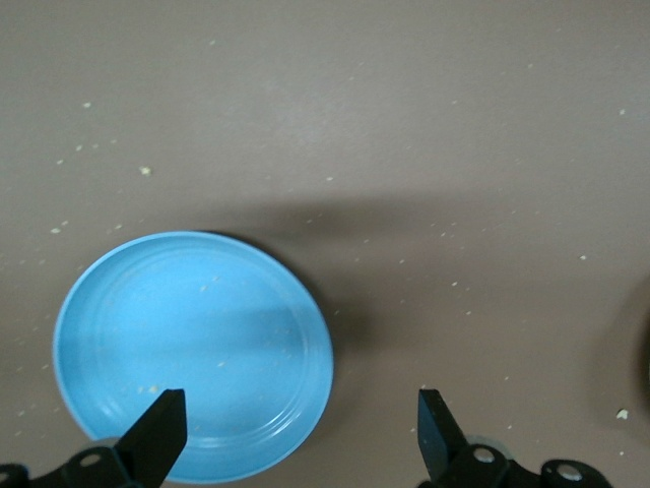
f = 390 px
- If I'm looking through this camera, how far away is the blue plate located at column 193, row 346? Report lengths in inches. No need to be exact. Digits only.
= 12
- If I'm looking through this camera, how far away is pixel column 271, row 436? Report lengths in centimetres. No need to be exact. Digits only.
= 31
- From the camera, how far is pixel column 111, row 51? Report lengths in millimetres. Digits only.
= 264
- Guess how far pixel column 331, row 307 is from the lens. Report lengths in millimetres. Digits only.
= 307
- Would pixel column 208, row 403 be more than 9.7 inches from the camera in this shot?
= Yes.
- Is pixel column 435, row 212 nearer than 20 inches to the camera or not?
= Yes.
